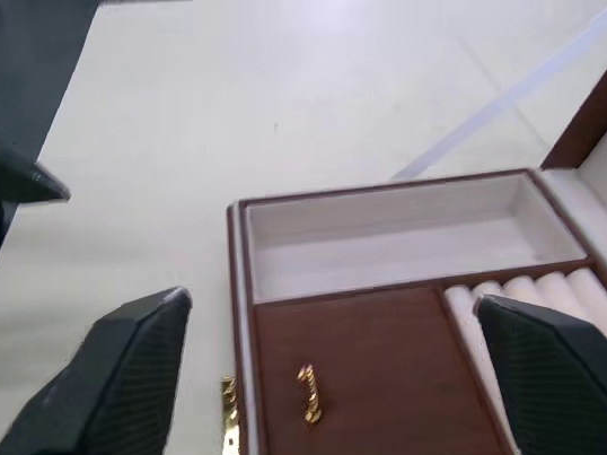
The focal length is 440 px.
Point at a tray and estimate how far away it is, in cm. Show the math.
Location: (386, 400)
Edge pixels: (261, 419), (481, 392)
Apparent size = √((481 - 261)² + (419 - 392)²) = 222 px
Actual size ≈ 7.7 cm
Depth = focal length × actual size / apparent size = 440 × 7.7 / 222 = 15.3 cm
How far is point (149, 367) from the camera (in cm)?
7.5
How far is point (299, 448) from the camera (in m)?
0.14
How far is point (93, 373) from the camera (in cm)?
6.4
